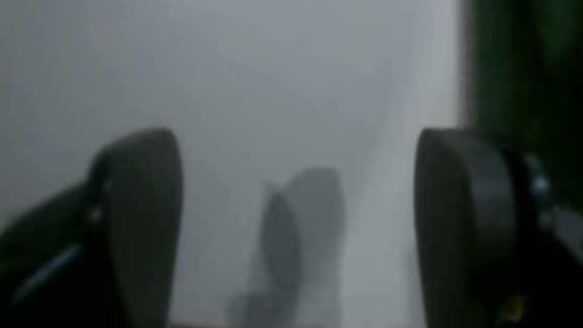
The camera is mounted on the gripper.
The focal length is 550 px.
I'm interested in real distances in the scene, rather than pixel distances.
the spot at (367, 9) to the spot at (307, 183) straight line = 5.5 centimeters
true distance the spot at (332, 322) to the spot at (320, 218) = 3.6 centimeters
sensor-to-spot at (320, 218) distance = 17.3 centimeters
